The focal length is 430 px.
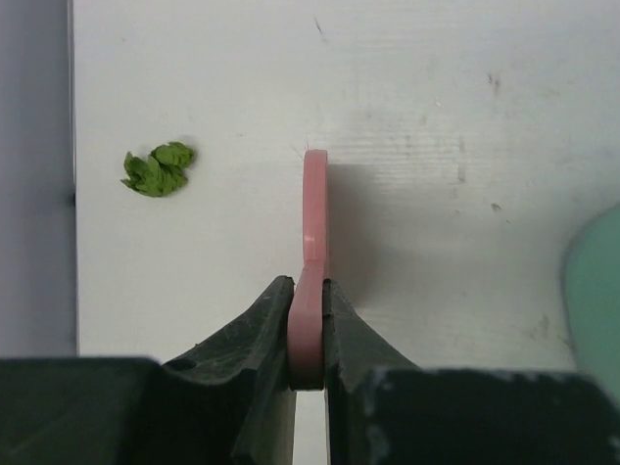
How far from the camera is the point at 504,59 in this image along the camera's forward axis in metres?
0.254

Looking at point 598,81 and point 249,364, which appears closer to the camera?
point 249,364

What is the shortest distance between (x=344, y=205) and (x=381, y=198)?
0.083ft

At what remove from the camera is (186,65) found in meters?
0.308

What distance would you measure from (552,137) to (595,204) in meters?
0.047

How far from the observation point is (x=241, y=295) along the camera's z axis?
1.016 ft

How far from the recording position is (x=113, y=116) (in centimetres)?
32.7

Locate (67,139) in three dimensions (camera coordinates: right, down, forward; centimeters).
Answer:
(-20.3, -7.8, 36.1)

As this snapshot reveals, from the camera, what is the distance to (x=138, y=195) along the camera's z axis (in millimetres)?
326

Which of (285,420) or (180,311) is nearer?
(285,420)

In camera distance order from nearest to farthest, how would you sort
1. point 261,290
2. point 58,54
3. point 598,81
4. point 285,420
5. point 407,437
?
point 407,437 < point 285,420 < point 598,81 < point 261,290 < point 58,54

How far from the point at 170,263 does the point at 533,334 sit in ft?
0.842

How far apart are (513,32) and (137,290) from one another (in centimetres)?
31.6

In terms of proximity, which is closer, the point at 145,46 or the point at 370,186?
the point at 370,186

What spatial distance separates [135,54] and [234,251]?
16.4 cm

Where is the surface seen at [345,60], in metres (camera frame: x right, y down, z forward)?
(0.023, -0.113, 0.279)

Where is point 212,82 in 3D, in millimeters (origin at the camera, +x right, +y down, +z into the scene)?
(-69, -106, 304)

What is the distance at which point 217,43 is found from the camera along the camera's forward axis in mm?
301

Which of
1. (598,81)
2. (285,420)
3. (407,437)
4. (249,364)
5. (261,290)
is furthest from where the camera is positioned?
(261,290)

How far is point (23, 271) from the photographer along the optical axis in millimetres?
346

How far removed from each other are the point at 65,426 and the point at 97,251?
13.51 inches

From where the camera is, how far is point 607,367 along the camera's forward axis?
0.242m

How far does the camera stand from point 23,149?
338 millimetres
